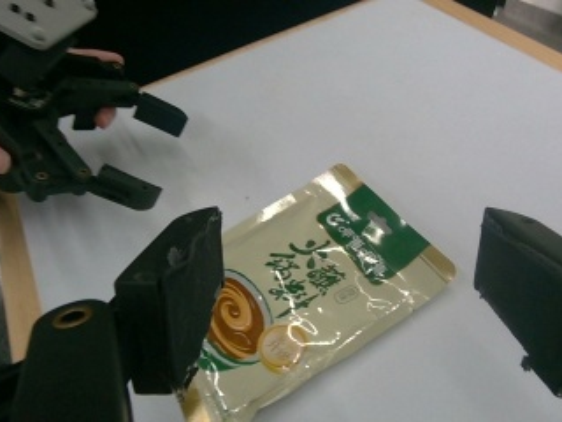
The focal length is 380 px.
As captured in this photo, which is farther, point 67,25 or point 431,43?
point 431,43

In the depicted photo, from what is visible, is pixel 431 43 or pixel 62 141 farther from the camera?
pixel 431 43

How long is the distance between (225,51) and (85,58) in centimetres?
31.2

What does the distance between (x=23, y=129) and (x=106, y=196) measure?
61 millimetres

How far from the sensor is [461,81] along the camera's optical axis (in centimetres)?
36.8

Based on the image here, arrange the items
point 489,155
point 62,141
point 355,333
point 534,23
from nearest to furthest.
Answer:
point 355,333 < point 62,141 < point 489,155 < point 534,23

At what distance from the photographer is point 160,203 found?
12.75 inches

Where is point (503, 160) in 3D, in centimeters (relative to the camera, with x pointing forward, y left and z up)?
(30.2, -18.6, 4.2)

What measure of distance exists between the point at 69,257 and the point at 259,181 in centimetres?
15.4

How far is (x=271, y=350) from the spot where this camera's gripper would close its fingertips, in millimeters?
139

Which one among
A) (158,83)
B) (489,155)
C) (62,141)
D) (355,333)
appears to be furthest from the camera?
(158,83)

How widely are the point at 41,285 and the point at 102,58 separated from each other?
176 millimetres

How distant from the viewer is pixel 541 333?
70mm

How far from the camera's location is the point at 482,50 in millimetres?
394

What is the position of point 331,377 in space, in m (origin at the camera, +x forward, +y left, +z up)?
(0.225, -0.030, -0.099)

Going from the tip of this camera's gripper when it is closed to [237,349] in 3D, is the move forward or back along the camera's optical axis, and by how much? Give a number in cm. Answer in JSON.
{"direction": "forward", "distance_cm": 11.7}

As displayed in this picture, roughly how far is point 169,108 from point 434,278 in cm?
24.2

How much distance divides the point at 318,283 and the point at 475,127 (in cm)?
21.0

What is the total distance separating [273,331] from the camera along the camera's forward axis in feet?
0.76

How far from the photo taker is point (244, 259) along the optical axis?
0.27m

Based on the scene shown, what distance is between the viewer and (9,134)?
0.24 metres

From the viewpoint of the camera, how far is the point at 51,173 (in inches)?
9.77

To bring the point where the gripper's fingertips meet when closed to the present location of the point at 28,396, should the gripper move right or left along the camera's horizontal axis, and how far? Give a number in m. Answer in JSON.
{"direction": "left", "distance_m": 0.052}

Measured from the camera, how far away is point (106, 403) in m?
0.05

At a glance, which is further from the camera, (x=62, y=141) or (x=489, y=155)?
(x=489, y=155)

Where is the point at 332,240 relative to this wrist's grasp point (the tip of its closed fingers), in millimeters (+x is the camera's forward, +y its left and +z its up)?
(161, -18, -14)

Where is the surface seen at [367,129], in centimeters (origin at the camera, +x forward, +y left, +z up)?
(34.4, -8.0, 7.5)
